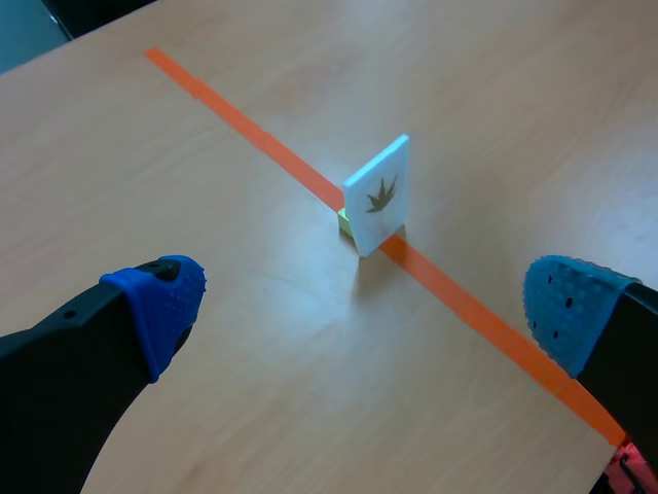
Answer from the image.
Operator: Please determine how far apart the point at <563, 150> and the point at <483, 139> are. (in inches) Digits only.
Robot: 2.7
Operator: what is distance of the point at <513, 24> to the camera
(in inches) Digits only.
Robot: 17.5
Operator: Is the point at <483, 139> at less than 8.4 inches from the camera? Reply YES or NO.
Robot: NO.
Operator: Do you think the point at <304, 334> or the point at <71, 396> is closer to the camera?
Robot: point at <71, 396>
